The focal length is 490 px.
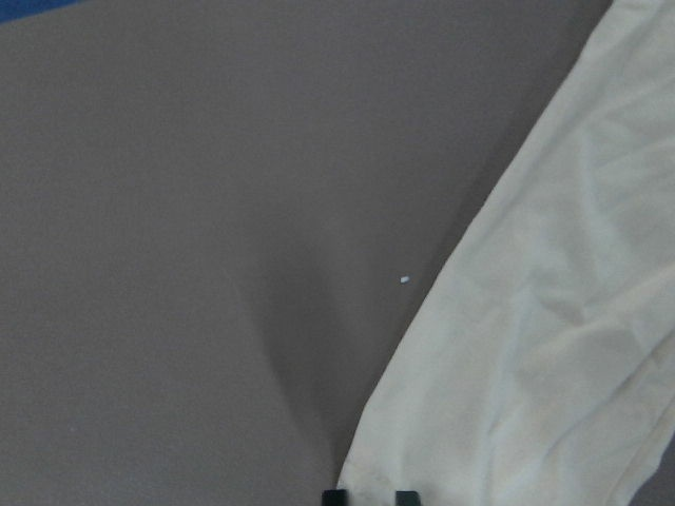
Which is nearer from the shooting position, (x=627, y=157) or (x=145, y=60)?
(x=145, y=60)

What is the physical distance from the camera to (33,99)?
0.145 meters

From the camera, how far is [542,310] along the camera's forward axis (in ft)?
0.543

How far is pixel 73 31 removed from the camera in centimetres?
14.6

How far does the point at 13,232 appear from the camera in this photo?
144 mm

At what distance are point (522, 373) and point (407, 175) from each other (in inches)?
3.01

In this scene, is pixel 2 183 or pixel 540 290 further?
pixel 540 290

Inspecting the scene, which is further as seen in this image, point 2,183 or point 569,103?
point 569,103

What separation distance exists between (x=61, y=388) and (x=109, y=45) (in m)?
0.104

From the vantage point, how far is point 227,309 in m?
0.154

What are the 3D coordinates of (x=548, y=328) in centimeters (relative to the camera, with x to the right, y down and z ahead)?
(7.1, 2.4, 16.6)

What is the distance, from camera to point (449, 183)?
6.47 inches

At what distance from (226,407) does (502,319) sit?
9.4 centimetres

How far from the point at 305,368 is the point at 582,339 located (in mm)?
94

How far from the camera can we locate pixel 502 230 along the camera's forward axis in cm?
16.4

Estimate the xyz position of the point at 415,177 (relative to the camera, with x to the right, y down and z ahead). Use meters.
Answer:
(0.025, -0.026, 0.163)

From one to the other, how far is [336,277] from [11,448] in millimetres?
110

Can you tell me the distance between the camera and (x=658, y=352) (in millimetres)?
168

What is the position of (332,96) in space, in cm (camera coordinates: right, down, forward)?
(-0.2, -5.1, 15.8)

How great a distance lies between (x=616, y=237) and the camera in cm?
16.9

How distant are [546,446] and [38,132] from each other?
190 millimetres
